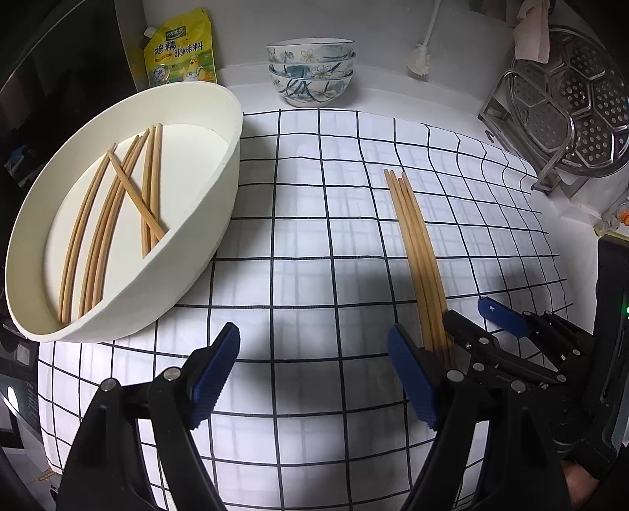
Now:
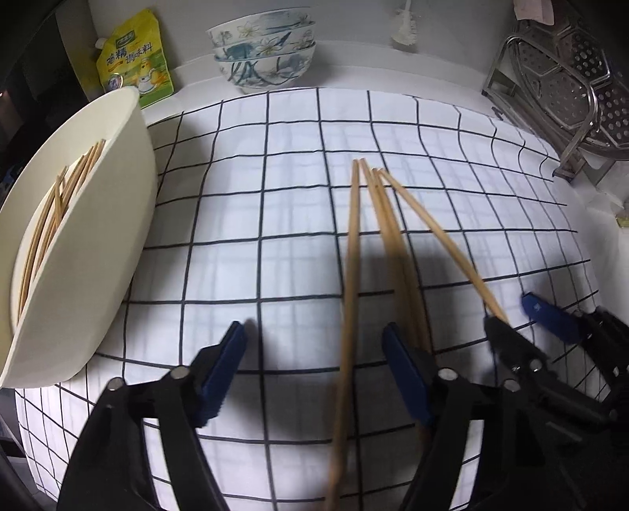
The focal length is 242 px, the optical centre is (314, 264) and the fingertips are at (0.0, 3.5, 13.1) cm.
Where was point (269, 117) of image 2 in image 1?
[321, 130]
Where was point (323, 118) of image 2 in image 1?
[361, 136]
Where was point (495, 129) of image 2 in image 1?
[485, 153]
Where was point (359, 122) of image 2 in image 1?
[386, 141]
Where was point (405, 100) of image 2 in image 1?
[420, 128]
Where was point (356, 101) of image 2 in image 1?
[385, 126]
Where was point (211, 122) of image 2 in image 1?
[270, 126]
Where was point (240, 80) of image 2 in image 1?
[292, 94]
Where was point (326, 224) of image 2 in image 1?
[371, 212]
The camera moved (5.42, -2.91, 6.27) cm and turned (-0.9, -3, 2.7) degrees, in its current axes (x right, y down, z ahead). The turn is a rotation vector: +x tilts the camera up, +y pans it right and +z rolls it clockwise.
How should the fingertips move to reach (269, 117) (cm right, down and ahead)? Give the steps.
In image 1: (321, 130)
Lens distortion: too large to triangulate
Depth ≈ 18.8 cm
Right of the camera ≈ -4.1 cm
Down from the camera ≈ -13.3 cm
From the fingertips = (right, down, depth) − fingertips = (-4.1, -13.3, 18.8) − (0.0, 3.5, 13.1) = (-4.1, -16.8, 5.7) cm
Is that point where the fingertips would close? no
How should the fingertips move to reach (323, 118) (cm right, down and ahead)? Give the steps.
In image 1: (361, 136)
Lens distortion: too large to triangulate
Depth ≈ 19.0 cm
Right of the camera ≈ 0.8 cm
Down from the camera ≈ -13.2 cm
From the fingertips = (right, down, depth) − fingertips = (0.8, -13.2, 19.0) − (0.0, 3.5, 13.1) = (0.8, -16.7, 5.9) cm
Is that point where the fingertips would close? no
